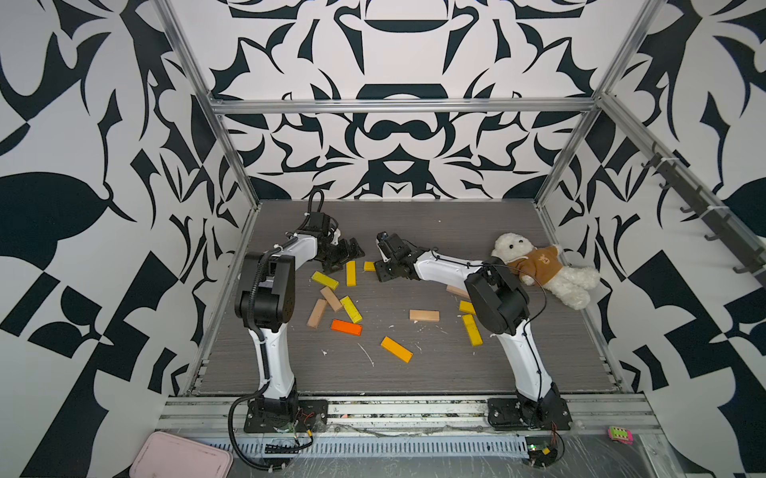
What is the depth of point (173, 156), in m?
0.804
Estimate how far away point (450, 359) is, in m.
0.857
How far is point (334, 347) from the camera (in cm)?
86.9
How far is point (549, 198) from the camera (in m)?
1.230
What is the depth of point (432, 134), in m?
1.048
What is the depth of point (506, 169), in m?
1.167
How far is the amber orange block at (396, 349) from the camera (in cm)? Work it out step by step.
Actual size ≈ 9.9 cm
Edges: (381, 338), (410, 360)
Size in pixels = sqrt((410 - 381)^2 + (360 - 338)^2) = 36 px
Focal length ≈ 300 px
Distance from the camera = focal length * actual size / size in pixels = 300 * 9.9 / 36 = 82.5 cm
